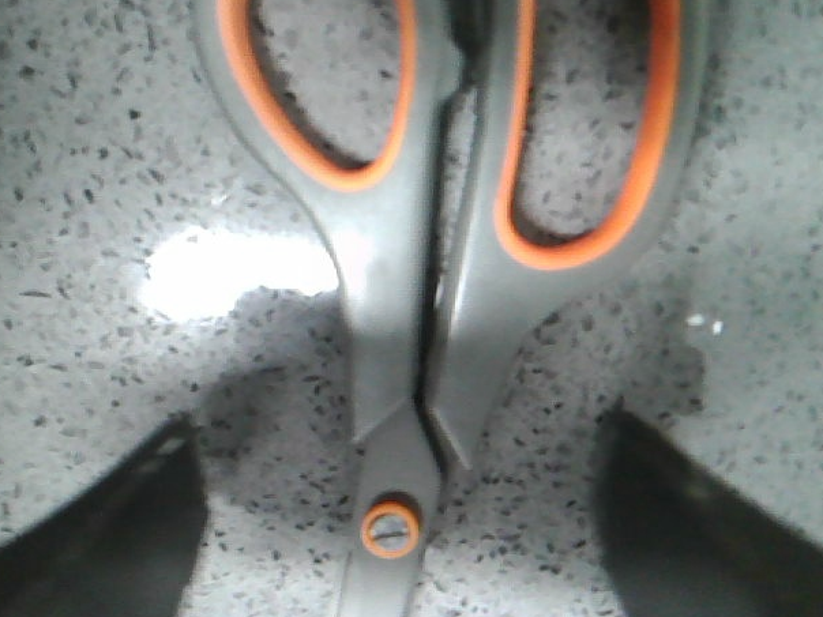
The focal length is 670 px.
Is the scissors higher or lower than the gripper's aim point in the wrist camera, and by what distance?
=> Up by 1.9 centimeters
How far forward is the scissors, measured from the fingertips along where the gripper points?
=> Around 0.9 centimeters
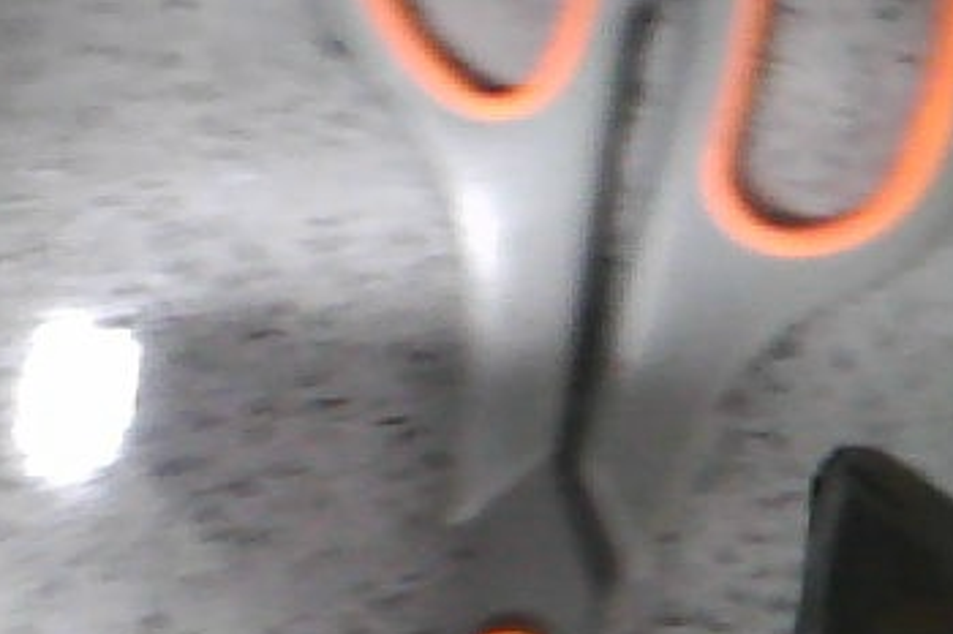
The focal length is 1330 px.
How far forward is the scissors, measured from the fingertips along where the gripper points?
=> Around 3.6 centimeters
